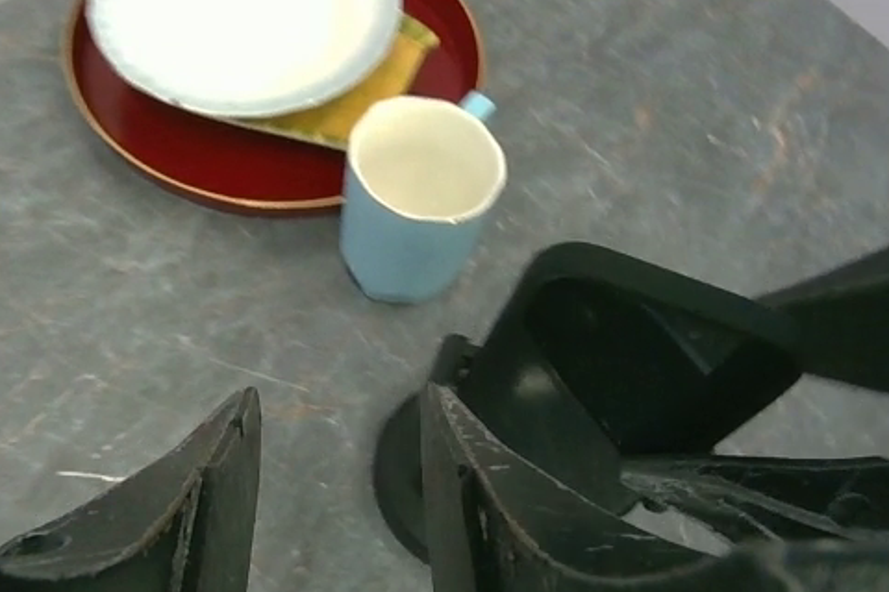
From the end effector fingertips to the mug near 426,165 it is 26 centimeters.
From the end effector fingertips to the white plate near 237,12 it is 45 centimeters.
